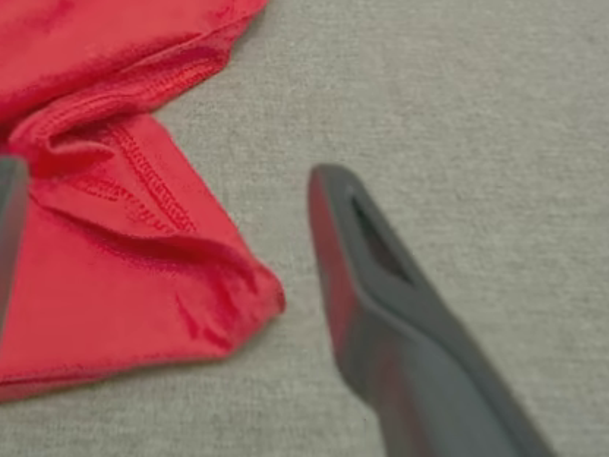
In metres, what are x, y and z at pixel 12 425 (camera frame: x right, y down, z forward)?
(-0.069, 0.047, 0.167)

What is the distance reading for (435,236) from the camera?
22.5 cm

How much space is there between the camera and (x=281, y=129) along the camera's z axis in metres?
0.247

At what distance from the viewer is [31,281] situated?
18.5 cm

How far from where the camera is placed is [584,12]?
0.328 meters

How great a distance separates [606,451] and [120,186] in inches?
5.55

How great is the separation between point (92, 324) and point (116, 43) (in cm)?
10.5

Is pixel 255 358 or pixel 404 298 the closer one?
pixel 404 298

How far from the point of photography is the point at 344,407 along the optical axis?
0.606 ft

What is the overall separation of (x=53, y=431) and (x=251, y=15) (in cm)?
17.3

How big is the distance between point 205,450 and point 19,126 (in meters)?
0.109

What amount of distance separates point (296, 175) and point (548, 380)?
0.296 feet

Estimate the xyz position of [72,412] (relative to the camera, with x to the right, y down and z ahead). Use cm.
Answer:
(-5.6, 4.5, 17.2)

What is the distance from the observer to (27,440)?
166 mm

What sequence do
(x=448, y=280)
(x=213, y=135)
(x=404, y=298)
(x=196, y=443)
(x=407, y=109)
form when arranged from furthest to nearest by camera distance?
(x=407, y=109), (x=213, y=135), (x=448, y=280), (x=196, y=443), (x=404, y=298)

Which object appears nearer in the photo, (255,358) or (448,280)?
(255,358)

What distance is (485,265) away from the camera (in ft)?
0.721

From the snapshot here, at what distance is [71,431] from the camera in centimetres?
17.0

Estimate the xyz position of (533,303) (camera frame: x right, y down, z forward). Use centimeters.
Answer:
(6.1, 2.0, 21.3)

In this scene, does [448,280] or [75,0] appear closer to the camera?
[448,280]

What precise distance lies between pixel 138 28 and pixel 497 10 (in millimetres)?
161

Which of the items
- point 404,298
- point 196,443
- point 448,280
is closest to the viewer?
point 404,298

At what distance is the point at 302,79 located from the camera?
26.7 cm
